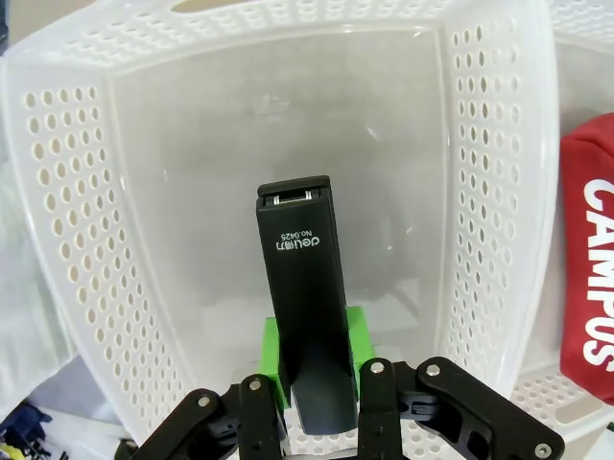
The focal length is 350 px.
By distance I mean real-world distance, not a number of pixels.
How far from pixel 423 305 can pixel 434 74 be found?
13.8 cm

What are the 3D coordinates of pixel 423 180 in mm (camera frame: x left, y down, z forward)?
(-63, -30, 181)

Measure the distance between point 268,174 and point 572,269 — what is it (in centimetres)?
20.8

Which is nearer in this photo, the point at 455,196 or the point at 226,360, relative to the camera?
the point at 455,196

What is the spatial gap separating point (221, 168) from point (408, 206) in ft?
0.340

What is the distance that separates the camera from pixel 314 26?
0.489 feet

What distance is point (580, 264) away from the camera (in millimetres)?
178

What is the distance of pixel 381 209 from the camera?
188 millimetres

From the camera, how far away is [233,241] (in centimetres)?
19.5

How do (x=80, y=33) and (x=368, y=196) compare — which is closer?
(x=80, y=33)

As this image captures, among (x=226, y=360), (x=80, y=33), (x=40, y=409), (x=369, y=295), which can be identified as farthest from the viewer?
(x=40, y=409)

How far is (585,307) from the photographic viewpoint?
0.185m

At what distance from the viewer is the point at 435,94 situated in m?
0.163

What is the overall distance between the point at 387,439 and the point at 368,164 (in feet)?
0.449

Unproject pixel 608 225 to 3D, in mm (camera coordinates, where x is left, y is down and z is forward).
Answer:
(-180, -6, 152)

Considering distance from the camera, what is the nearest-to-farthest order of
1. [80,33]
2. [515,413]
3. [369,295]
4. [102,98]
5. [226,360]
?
[515,413]
[80,33]
[102,98]
[369,295]
[226,360]

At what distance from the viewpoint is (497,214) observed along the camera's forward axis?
0.141 metres

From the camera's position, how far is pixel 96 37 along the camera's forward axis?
0.106 metres

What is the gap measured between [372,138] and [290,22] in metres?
0.072

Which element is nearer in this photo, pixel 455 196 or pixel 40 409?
pixel 455 196

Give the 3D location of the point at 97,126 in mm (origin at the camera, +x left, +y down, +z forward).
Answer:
(113, -59, 158)

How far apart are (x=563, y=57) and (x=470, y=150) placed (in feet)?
0.329

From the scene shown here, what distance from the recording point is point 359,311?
14.1cm
